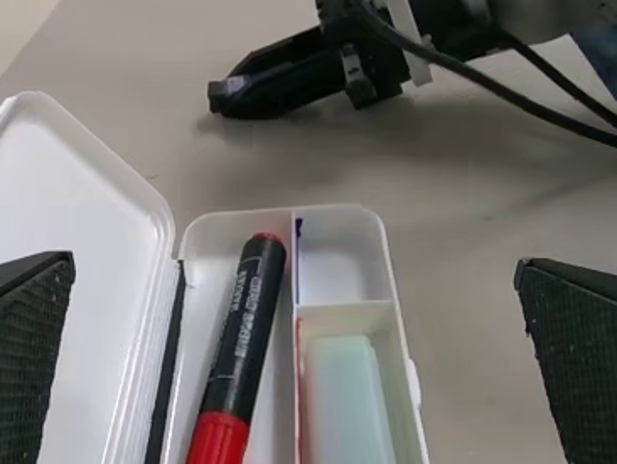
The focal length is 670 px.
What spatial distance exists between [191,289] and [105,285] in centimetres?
4.3

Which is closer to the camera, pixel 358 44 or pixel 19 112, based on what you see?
pixel 19 112

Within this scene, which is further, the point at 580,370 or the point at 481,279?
the point at 481,279

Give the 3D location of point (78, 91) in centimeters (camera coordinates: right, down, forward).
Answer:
(-15.3, -9.3, 43.2)

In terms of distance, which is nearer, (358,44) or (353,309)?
(353,309)

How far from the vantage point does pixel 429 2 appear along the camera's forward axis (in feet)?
1.090

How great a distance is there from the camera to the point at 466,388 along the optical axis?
235 mm

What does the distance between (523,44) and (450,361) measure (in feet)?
0.590

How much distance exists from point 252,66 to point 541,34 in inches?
6.02

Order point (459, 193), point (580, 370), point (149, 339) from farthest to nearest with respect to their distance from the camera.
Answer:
1. point (459, 193)
2. point (149, 339)
3. point (580, 370)

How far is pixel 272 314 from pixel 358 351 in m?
0.037

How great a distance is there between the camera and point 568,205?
306mm

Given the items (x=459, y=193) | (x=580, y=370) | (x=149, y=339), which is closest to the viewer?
(x=580, y=370)

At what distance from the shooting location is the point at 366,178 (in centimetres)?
33.2

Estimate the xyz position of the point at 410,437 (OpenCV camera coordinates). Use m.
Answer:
(0.030, 0.063, 0.205)

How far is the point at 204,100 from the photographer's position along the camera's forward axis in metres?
0.410

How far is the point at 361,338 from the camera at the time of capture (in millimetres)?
241

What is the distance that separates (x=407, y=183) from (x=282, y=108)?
0.094 m

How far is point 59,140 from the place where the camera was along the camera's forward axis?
0.827 feet

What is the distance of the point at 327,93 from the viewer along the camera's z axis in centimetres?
37.1

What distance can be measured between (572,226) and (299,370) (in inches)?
5.54

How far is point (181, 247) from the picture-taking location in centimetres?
28.1

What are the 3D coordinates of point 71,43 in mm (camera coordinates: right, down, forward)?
(-183, -146, 502)
